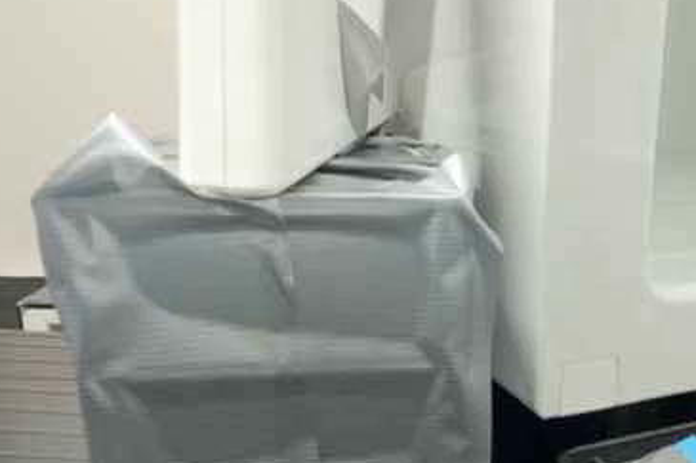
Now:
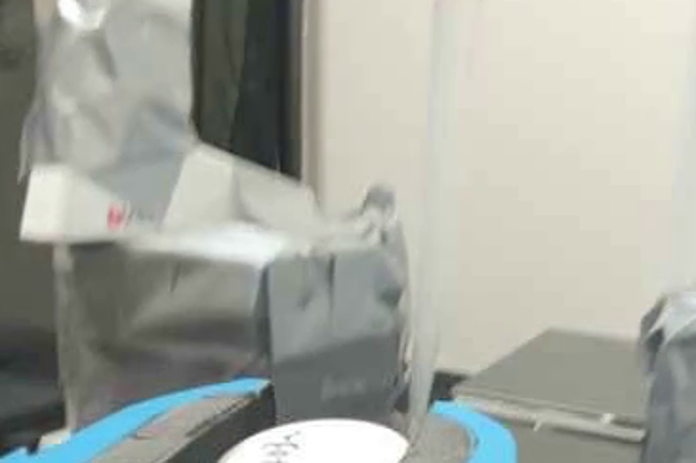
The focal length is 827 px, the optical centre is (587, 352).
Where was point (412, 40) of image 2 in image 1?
out of view
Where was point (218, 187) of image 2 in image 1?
out of view
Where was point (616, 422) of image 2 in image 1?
hidden
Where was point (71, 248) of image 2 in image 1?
out of view
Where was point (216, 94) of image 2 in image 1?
out of view
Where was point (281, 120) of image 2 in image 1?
out of view
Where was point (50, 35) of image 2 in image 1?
out of view
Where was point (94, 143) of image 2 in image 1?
out of view
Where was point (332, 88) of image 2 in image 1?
out of view
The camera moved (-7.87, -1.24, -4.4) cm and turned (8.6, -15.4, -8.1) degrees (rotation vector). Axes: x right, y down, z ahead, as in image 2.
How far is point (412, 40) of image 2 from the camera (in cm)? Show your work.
In image 1: out of view, so can't triangulate
Depth ≈ 113.2 cm
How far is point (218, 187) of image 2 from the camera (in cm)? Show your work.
In image 1: out of view, so can't triangulate
Depth ≈ 35.7 cm
